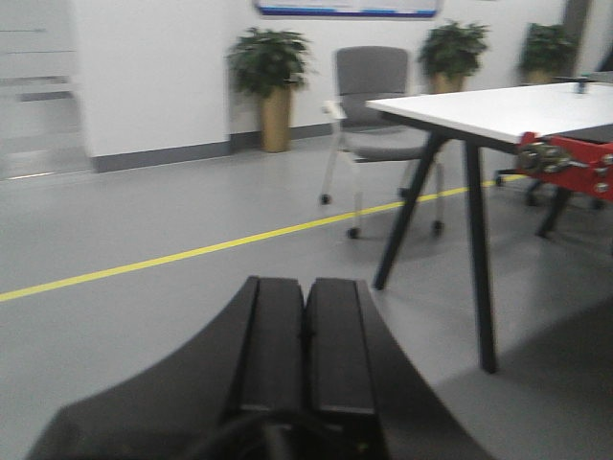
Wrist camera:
Query: Assess if pixel (419, 265) is at a larger distance from the camera than pixel (28, 368).
Result: yes
Query: I need to know: is pixel (242, 404) nearer the camera than pixel (548, 316) is?
Result: yes
Query: Is the distance from the camera to pixel (140, 304) greater than the distance to pixel (96, 356)?
Result: yes
Query: What distance separates pixel (114, 327) from the camera, in meters? Number only.
Result: 1.60
Query: Give the 3D distance separating pixel (96, 356) and pixel (140, 304). Measure in meters. Number only.
Result: 0.35
